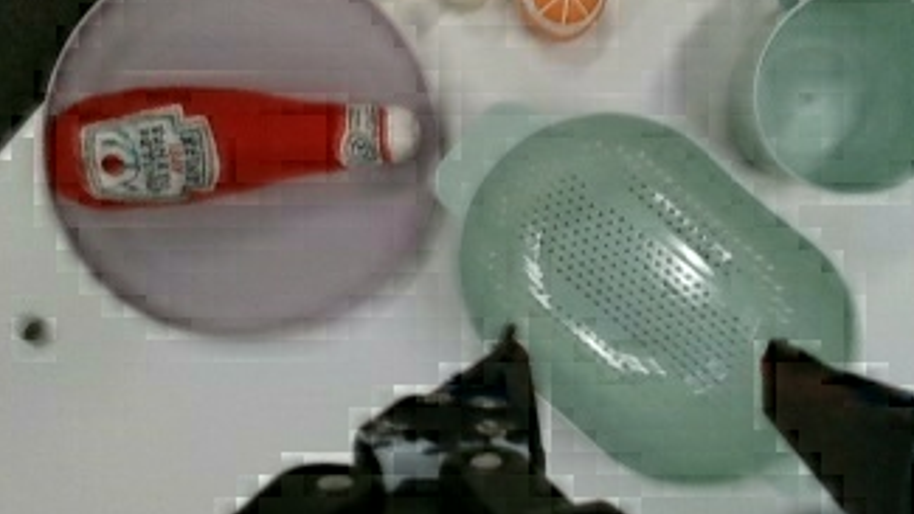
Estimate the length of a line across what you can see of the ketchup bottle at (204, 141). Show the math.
Real size ≈ 22.5 cm
Endpoints: (52, 155), (416, 122)
Size in pixels = √((416 - 52)² + (155 - 122)²) = 365 px
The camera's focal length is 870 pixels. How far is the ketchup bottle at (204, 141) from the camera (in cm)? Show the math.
Depth = focal length × real size / size in pixels = 870 × 22.5 / 365 = 53.6 cm
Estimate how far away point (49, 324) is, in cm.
57.7
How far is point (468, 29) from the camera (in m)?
0.58
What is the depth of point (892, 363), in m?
0.58
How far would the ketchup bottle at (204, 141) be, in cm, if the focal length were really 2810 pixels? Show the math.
Depth = focal length × real size / size in pixels = 2810 × 22.5 / 365 = 173.2 cm
